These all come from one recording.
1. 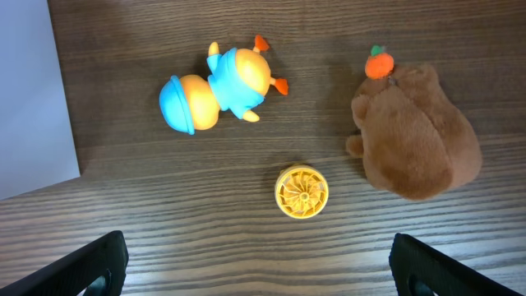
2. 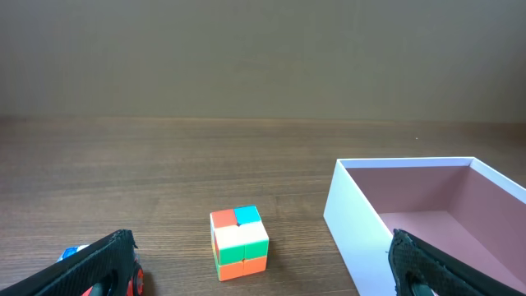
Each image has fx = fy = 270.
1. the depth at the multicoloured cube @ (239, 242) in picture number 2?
about 25.1 cm
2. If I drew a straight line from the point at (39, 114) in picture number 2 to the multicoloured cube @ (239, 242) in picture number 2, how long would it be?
about 58.8 cm
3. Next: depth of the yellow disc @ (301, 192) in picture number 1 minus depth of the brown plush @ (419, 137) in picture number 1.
about 6.3 cm
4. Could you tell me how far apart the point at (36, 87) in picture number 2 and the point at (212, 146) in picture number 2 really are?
about 39.5 cm
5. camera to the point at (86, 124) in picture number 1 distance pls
about 27.0 cm
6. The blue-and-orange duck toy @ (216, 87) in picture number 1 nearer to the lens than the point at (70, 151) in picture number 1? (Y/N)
Y
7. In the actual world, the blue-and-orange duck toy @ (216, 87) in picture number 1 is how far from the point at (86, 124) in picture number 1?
about 14.7 cm
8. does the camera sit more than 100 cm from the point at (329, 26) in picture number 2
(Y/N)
N
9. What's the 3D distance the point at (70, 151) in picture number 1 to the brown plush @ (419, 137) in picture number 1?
about 31.8 cm
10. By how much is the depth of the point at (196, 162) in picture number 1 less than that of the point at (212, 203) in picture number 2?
9.2 cm
